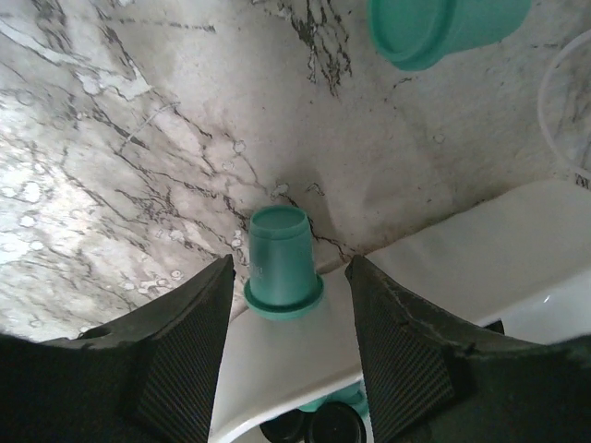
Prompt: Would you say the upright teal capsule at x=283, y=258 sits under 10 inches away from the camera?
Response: Yes.

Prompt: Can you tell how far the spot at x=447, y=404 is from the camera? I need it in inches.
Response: 2.3 inches.

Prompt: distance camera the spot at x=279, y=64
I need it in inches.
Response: 5.0 inches.

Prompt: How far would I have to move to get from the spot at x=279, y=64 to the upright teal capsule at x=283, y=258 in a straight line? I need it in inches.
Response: 2.9 inches.

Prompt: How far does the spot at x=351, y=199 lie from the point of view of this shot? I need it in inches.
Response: 6.8 inches.

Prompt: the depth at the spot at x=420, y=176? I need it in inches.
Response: 6.9 inches.

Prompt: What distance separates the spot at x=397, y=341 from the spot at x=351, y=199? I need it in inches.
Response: 3.9 inches.

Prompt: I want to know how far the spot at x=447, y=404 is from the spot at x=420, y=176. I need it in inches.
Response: 5.2 inches.

